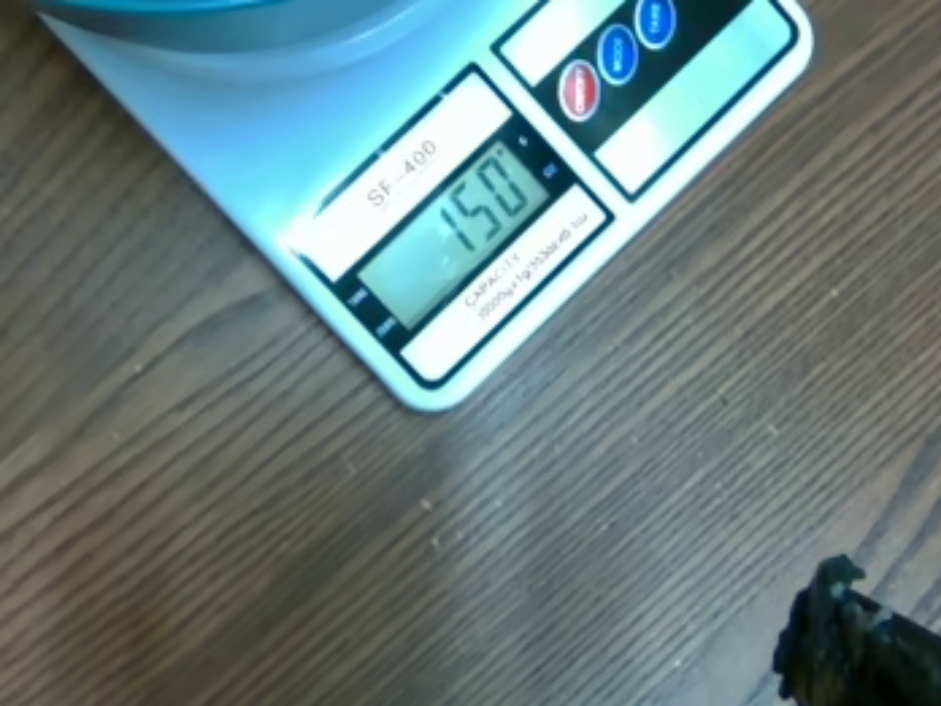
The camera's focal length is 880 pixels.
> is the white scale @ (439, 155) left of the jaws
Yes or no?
no
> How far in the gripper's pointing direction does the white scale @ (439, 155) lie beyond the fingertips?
152 millimeters
